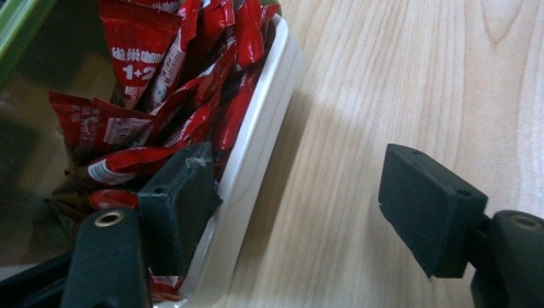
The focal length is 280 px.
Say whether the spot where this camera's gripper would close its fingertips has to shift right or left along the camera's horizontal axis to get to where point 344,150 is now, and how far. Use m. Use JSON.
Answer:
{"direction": "right", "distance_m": 0.030}

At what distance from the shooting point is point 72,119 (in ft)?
0.28

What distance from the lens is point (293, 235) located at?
0.15 m

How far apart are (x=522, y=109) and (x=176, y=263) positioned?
0.477 ft

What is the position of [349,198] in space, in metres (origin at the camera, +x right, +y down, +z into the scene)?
(0.040, 0.022, 0.143)

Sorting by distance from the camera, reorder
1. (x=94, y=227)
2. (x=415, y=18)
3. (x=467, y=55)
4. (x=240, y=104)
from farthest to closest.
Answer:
(x=415, y=18) > (x=467, y=55) > (x=240, y=104) > (x=94, y=227)

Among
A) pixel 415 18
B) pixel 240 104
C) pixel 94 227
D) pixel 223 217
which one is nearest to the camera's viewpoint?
pixel 94 227

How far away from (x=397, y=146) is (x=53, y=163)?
7.87 inches

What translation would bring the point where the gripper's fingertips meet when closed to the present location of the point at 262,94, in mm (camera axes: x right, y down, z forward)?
(-14, -32, 1)

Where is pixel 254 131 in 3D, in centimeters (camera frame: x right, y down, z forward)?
(-0.7, -0.9, 11.1)

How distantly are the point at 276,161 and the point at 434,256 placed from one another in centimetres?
11.4

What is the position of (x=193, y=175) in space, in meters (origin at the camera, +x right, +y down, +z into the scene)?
(-0.021, 0.006, 0.075)

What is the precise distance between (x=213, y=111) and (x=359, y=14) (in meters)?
0.14

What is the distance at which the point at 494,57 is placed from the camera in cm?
13.0

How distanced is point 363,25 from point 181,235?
0.570 feet

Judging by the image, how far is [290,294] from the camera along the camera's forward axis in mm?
140

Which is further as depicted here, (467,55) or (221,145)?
(467,55)

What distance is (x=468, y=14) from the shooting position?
0.14 meters

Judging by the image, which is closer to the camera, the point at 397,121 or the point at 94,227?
the point at 94,227

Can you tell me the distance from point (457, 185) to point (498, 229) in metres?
0.01

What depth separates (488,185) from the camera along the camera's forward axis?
11.3 cm

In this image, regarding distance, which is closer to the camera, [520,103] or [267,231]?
[520,103]

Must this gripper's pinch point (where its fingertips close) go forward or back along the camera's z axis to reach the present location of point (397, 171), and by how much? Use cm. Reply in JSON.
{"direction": "back", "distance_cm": 2.3}

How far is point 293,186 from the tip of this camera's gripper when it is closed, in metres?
0.05

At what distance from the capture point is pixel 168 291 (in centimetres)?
7.9

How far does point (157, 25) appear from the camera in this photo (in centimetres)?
11.4

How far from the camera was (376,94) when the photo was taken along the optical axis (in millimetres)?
156
